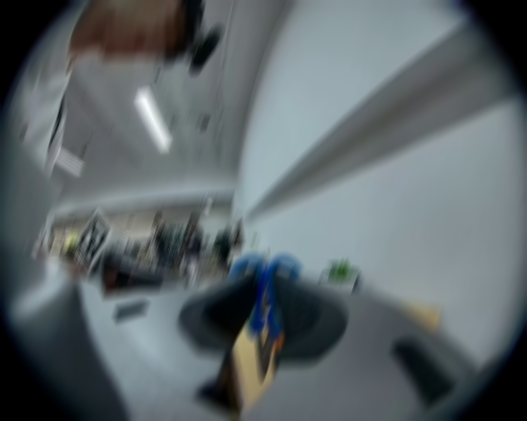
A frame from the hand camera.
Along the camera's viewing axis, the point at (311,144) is 0.6 metres out.
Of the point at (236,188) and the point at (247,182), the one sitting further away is the point at (236,188).
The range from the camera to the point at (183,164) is 3.1 metres.
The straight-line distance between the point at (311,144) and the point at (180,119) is 2.4 metres.
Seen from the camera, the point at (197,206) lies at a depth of 5.2 metres.
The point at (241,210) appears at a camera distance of 3.3 metres.
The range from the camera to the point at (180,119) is 1.6 metres.
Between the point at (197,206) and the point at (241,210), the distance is 3.1 metres.
